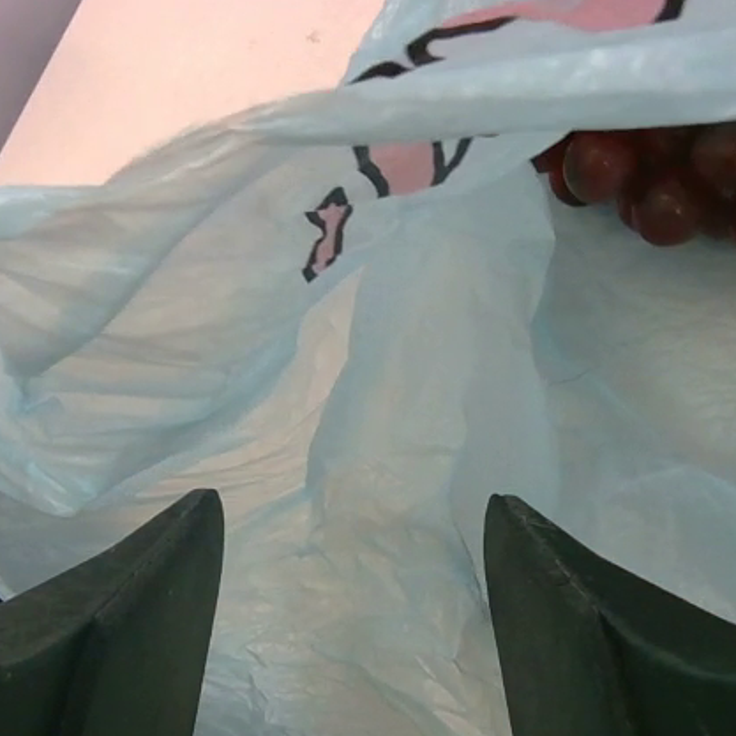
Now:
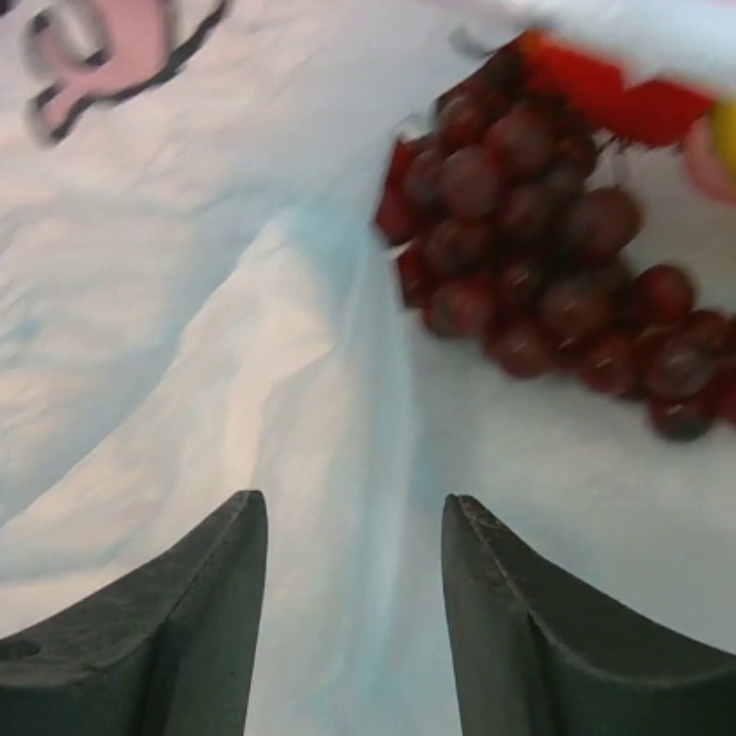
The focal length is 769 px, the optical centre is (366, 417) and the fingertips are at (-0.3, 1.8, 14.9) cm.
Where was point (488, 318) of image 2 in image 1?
[626, 175]
